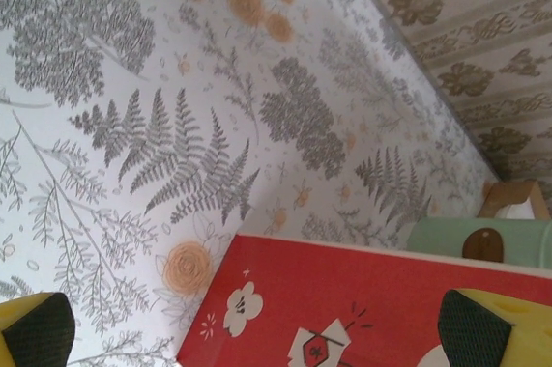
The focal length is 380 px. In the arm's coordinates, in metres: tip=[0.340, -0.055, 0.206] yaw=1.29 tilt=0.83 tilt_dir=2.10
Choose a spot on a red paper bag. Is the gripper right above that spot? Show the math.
Red paper bag: at (299, 322)
Where the gripper would land: (77, 252)
Gap right in the picture: about 0.095 m
Gap up in the picture: about -0.038 m
Picture right, in the arm's axes = (cos(yaw), sin(yaw)) = (cos(1.29), sin(1.29)) = (0.277, 0.961)
Picture up, in the arm's axes = (-sin(yaw), cos(yaw)) = (-0.961, 0.277)
Move = gap right * picture right + gap up * picture up = 0.095 * (0.277, 0.961) + (-0.038) * (-0.961, 0.277) = (0.063, 0.081) m
Target = tip + move = (0.340, -0.055) + (0.063, 0.081) = (0.403, 0.026) m
Length of the move = sqrt(0.063^2 + 0.081^2) = 0.103 m
Lined up (within 0.02 m)? 0.103 >= 0.02, so no
